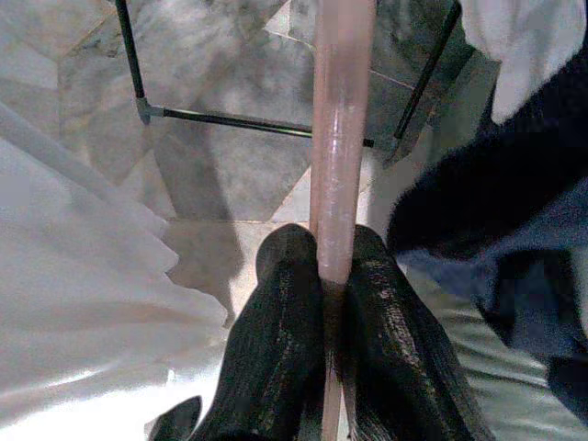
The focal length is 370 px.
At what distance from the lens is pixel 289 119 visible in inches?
31.70

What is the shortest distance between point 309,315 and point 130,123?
0.832m

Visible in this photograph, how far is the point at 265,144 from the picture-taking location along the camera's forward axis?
31.31 inches

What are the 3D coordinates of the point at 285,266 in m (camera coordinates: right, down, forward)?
(-0.002, 0.010, 0.073)

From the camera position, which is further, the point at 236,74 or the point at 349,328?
the point at 236,74

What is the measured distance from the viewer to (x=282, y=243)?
82 mm

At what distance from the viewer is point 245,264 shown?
29.15 inches

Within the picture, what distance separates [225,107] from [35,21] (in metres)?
0.455

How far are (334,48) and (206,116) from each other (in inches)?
30.89

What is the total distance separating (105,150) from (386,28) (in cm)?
68.9

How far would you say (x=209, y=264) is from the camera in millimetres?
742

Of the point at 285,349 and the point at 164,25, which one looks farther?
the point at 164,25

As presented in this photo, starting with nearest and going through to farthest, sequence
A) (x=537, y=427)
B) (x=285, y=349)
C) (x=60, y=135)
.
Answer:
1. (x=285, y=349)
2. (x=537, y=427)
3. (x=60, y=135)

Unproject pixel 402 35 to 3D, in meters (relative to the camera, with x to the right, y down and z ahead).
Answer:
(0.246, -0.420, 0.857)

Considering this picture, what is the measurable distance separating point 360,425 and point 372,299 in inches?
0.84

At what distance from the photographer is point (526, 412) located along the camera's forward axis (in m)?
0.307

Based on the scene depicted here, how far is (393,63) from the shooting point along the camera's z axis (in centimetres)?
84.2

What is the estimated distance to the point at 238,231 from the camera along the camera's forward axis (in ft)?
2.495

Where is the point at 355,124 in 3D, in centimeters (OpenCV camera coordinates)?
(1.1, -1.7, 6.7)

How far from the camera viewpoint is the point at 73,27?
79.9 centimetres

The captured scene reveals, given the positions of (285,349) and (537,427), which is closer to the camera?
(285,349)

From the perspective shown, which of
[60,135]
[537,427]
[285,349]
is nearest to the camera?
[285,349]

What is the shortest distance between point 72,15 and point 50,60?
11.7cm
